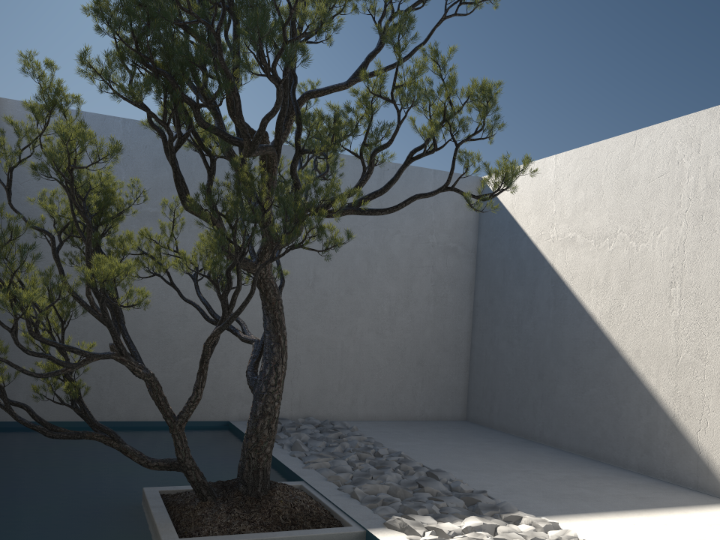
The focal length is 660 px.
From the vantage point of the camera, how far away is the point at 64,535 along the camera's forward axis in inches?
121

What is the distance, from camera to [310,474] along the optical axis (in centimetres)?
440

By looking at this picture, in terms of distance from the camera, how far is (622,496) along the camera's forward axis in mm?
4346

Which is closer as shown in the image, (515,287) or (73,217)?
(73,217)

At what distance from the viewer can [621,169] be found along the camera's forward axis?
18.6 ft

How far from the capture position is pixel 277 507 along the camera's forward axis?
11.0ft

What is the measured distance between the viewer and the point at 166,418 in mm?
3290

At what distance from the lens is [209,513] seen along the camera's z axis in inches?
129

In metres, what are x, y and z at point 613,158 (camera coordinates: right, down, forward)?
(2.16, -0.94, 5.75)

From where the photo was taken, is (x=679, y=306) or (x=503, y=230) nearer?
(x=679, y=306)

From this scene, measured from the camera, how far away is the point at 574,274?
238 inches

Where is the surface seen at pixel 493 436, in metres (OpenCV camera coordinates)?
(1.30, 1.63, 6.40)

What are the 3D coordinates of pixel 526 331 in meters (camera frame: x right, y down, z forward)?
(1.66, 0.62, 6.58)

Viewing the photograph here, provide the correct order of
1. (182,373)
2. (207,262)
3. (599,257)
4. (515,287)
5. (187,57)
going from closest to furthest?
1. (187,57)
2. (207,262)
3. (599,257)
4. (182,373)
5. (515,287)

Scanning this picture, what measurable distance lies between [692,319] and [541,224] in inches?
78.5

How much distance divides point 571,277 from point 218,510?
4.01 meters

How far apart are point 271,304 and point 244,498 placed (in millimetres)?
1040

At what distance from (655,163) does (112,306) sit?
420 centimetres

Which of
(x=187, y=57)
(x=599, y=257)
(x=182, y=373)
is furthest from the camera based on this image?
(x=182, y=373)

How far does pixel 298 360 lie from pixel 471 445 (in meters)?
1.92

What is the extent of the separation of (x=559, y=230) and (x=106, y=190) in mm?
4159

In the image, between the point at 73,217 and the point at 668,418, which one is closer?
the point at 73,217

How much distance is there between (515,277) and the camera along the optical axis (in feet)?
22.4
